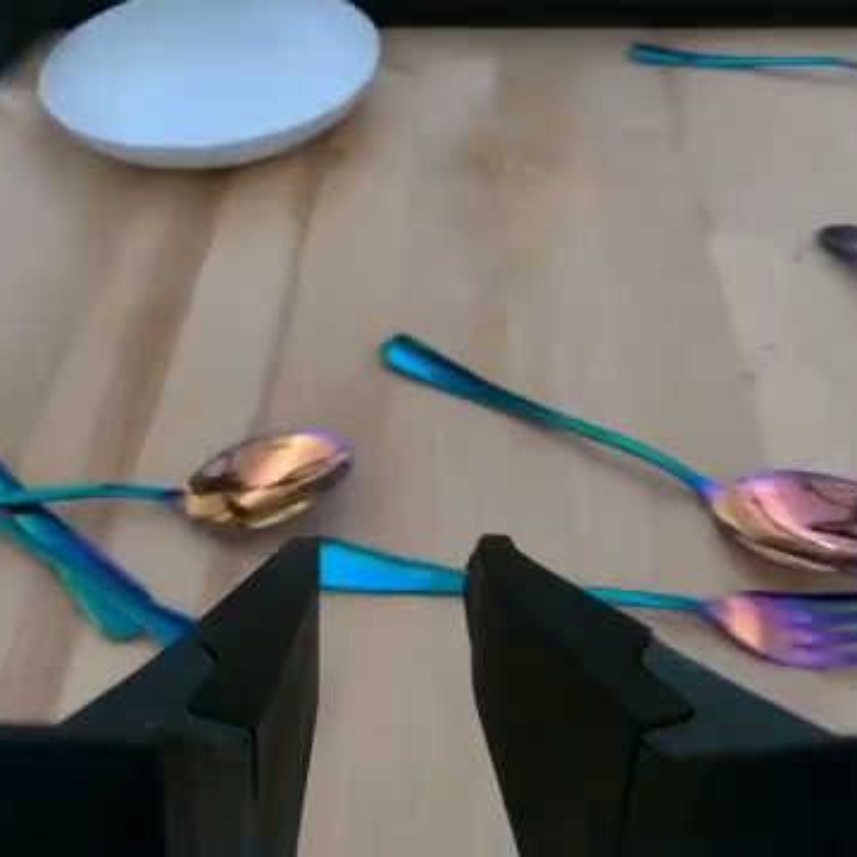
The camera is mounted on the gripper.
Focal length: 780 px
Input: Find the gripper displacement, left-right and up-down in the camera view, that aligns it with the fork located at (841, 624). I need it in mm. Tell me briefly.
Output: 151mm to the right and 85mm down, then it's aligned.
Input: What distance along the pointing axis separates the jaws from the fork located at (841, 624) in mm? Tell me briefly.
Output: I'd say 107mm.
